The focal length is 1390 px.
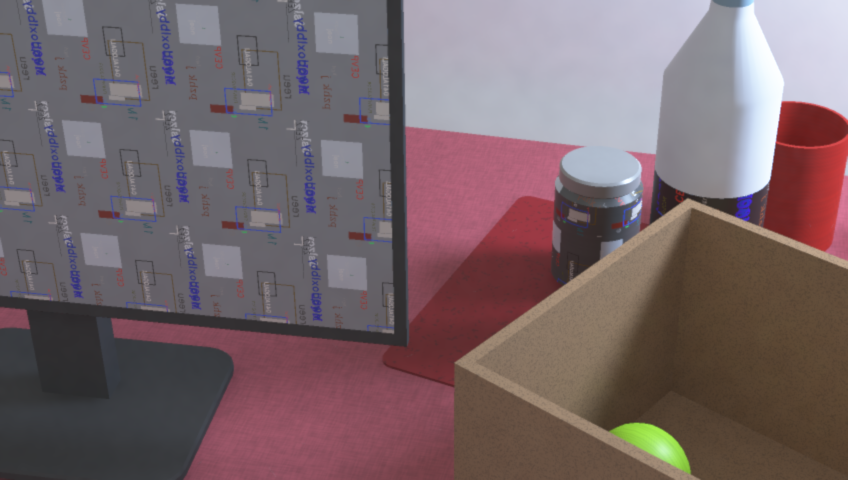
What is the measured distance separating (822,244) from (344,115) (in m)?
0.550

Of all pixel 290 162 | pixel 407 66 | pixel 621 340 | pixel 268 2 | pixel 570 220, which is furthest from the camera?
pixel 407 66

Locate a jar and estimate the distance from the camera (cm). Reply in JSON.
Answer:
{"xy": [593, 208], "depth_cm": 115.1}

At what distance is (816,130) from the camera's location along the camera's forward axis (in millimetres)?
1269

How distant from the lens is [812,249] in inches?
37.44

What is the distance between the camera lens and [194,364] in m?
1.114

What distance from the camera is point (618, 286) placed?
3.138 ft

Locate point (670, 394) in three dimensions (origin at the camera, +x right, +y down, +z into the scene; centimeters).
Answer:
(19.2, 12.0, 108.4)

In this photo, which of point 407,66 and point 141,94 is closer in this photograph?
point 141,94

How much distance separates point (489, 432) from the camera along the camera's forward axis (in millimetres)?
851

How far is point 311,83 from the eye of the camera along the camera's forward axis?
2.916 ft

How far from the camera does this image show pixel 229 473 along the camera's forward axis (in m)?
1.019

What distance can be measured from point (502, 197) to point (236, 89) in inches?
19.52

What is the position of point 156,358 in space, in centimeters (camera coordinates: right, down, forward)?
(-21.5, 9.5, 112.1)

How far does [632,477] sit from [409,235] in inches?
21.59

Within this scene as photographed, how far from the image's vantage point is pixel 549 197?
1.351 metres

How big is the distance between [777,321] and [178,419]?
45.0cm
